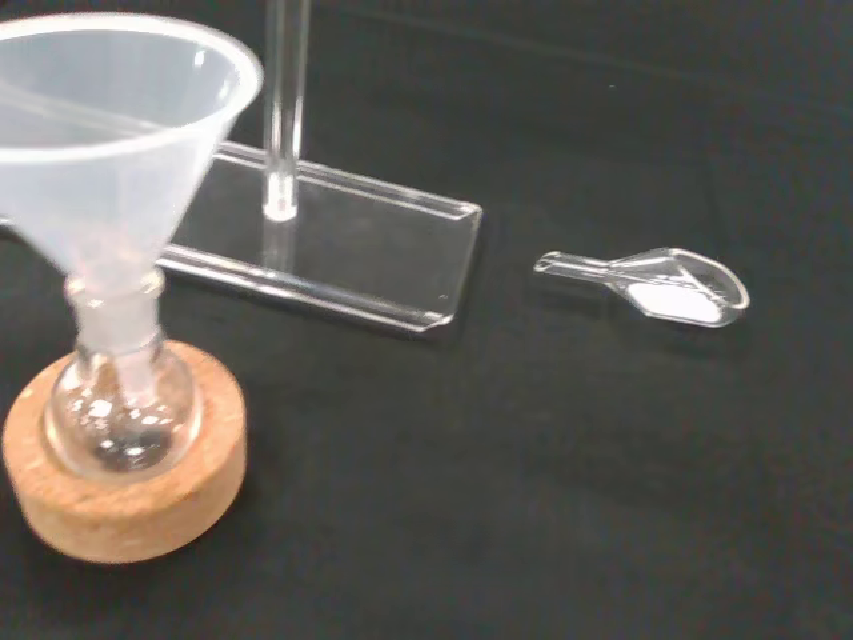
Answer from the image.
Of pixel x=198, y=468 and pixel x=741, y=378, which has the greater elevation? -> pixel x=198, y=468
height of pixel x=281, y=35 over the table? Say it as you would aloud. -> one hundred seven millimetres
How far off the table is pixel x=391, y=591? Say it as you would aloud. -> zero millimetres
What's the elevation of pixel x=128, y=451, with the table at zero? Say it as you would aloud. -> forty-one millimetres
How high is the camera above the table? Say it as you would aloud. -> two hundred seventy-two millimetres
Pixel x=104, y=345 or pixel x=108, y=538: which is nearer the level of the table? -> pixel x=108, y=538
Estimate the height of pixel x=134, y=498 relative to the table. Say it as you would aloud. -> thirty millimetres
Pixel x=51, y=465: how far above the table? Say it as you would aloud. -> thirty-five millimetres
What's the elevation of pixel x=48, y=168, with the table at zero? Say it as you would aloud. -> one hundred forty-five millimetres
